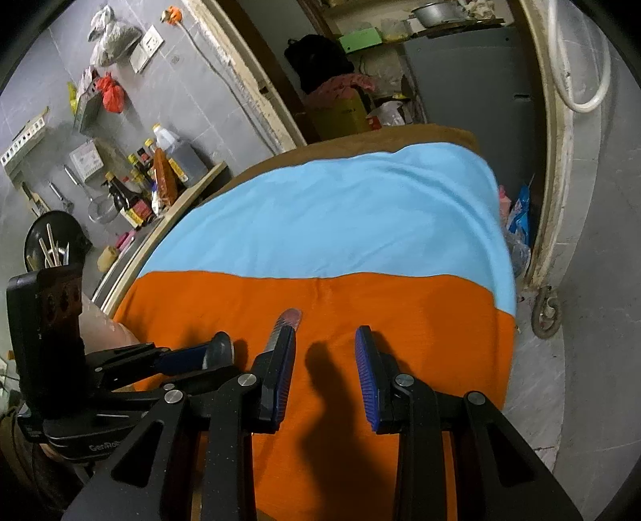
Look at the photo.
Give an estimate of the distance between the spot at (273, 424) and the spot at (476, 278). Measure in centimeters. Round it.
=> Around 14 cm, point to point.
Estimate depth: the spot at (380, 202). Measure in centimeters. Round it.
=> I'd say 18 cm.
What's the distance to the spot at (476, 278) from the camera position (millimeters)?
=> I'd say 131 mm.
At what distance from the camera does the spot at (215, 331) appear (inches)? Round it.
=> 7 in or so.
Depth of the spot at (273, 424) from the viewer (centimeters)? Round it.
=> Close to 6 cm.
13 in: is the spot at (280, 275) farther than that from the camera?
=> no
